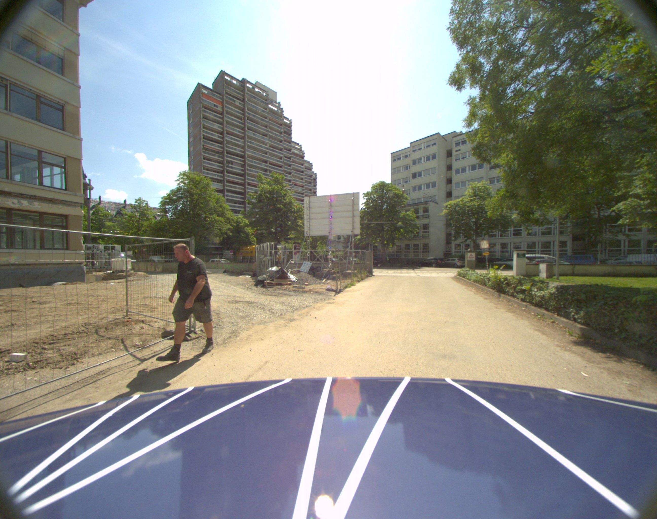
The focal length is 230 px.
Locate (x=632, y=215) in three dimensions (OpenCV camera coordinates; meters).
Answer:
(22.60, -3.46, 17.25)

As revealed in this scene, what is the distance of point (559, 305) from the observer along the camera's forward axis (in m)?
5.03

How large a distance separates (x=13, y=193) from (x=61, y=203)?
6.97 feet

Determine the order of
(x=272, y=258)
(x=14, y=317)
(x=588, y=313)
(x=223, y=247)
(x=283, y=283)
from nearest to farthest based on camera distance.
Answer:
(x=588, y=313), (x=14, y=317), (x=283, y=283), (x=272, y=258), (x=223, y=247)

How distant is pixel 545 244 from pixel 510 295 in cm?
4738

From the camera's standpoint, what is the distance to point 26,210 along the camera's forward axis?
14739 mm

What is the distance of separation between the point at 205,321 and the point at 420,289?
10.3 metres

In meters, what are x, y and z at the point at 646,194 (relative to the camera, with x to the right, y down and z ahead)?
(12.33, -2.63, 8.98)

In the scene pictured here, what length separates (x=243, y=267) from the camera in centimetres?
2341

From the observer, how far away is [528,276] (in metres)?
15.8

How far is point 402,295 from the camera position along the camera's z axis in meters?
10.1

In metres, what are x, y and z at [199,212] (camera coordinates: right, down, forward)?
(-18.94, -7.13, 33.52)

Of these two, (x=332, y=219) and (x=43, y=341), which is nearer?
(x=43, y=341)

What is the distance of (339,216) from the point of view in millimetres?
19699

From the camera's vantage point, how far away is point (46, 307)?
8.05 metres

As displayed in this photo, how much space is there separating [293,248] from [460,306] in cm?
4355

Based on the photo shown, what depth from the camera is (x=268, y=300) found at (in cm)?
942

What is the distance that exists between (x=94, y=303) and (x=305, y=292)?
8002mm

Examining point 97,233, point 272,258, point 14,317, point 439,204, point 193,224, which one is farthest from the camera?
point 439,204

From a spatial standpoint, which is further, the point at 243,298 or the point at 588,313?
the point at 243,298

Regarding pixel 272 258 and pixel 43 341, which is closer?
pixel 43 341

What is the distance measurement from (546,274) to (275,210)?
74.3 ft

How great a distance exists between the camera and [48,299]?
928 cm
